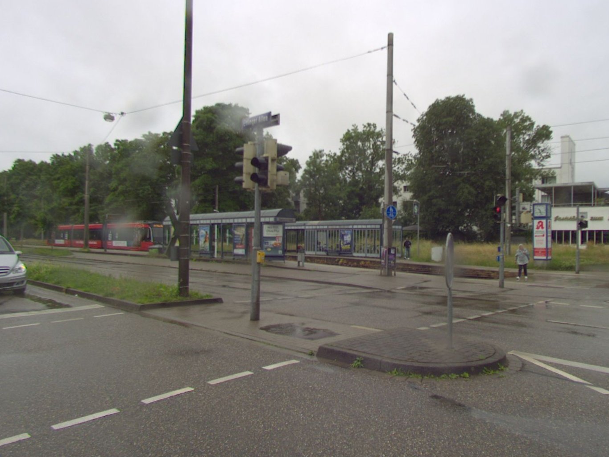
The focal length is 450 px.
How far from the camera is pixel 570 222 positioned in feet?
149

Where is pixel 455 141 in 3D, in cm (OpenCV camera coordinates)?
(1731, -962, 4981)

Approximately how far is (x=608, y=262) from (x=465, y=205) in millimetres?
25452

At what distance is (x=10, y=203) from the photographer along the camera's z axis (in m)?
58.6

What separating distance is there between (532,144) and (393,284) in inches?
2003

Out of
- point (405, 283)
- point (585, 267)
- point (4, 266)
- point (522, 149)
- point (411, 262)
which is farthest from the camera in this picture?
point (522, 149)

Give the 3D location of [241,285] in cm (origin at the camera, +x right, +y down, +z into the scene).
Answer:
(-219, 195, 1586)

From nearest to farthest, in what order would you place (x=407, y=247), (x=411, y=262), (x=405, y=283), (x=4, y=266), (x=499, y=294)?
(x=4, y=266)
(x=499, y=294)
(x=405, y=283)
(x=411, y=262)
(x=407, y=247)

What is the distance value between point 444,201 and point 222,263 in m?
31.4

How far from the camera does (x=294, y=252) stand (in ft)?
145

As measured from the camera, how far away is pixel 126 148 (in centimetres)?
7379

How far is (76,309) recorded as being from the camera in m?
9.62

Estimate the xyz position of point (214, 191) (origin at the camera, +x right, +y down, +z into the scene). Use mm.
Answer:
(-12412, -4959, 62842)

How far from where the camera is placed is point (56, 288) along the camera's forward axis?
12.9m

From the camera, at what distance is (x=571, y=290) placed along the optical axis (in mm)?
14565

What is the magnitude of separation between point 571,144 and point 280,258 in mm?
64633

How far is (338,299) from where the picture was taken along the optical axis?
39.7 feet

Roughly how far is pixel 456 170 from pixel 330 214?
1847 cm

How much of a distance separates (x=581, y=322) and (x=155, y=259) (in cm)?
4163

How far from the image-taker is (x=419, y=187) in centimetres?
5327

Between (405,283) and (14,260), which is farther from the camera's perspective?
(405,283)

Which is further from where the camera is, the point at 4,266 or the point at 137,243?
the point at 137,243

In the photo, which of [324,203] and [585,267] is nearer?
[585,267]
